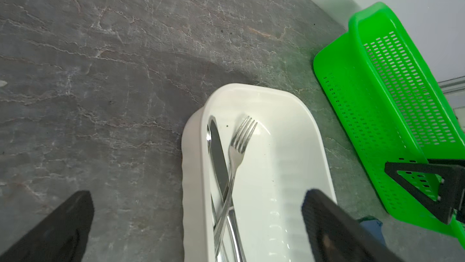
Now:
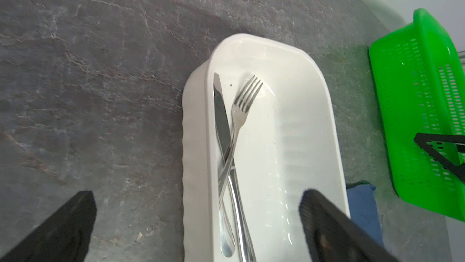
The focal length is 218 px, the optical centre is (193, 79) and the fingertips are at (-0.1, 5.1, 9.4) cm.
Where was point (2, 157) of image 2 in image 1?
[20, 206]
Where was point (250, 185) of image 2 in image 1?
[250, 225]
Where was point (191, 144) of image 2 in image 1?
[189, 186]
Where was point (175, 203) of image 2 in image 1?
[176, 246]
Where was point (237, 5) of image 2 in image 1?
[230, 51]
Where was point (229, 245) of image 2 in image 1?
out of view
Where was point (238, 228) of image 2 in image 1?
out of view
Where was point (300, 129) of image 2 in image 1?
[296, 166]
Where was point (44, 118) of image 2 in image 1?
[57, 168]
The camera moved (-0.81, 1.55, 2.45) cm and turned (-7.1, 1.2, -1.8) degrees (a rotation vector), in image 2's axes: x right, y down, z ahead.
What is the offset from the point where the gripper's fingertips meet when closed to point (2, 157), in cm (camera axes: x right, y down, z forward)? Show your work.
Same point in image 1: (20, 206)
Lens distortion: small
Without the rotation = (20, 206) rotated by (7.1, -1.2, 1.8) degrees = (20, 169)
Shift in x = 20 - 2 = 18 px
Pixels from centre = 20 - 193 = -173 px
Depth = (focal length * move right - pixels from centre * move ahead) / shift = (218 * (-0.81) - (-173) * 2.45) / 18 = (-176.58 - (-423.85)) / 18 = 247.27 / 18 = 13.7 cm
Right of the camera: about -12.1 cm
Down from the camera: about 4.6 cm
Offset = (right, down, depth) - fingertips = (-12.1, 4.6, 13.7) - (-0.1, 5.1, 9.4) = (-12.0, -0.5, 4.3) cm
Would the fingertips close on that exact spot? no
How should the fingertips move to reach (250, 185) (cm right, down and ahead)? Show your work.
Same point in image 1: (250, 225)
Lens distortion: small, but non-square pixels can throw off triangulation
Depth: about 24.0 cm
Right of the camera: about 6.3 cm
Down from the camera: about 10.9 cm
Offset = (right, down, depth) - fingertips = (6.3, 10.9, 24.0) - (-0.1, 5.1, 9.4) = (6.4, 5.8, 14.6) cm
Would the fingertips close on that exact spot? no
